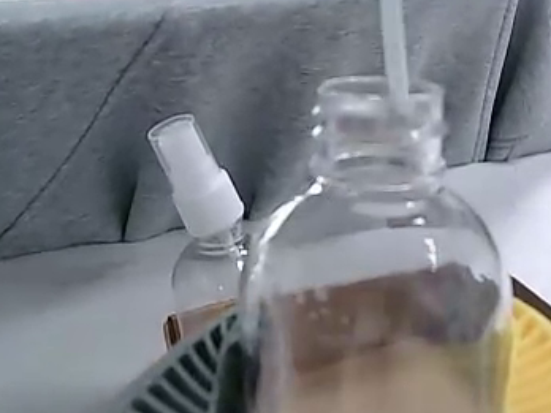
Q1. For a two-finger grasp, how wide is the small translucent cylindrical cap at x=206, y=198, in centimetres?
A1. It measures about 2 cm.

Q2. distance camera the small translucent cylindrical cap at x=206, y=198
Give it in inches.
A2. It's 10 in away.

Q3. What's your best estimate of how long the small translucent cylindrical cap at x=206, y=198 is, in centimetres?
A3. Probably 5 cm.

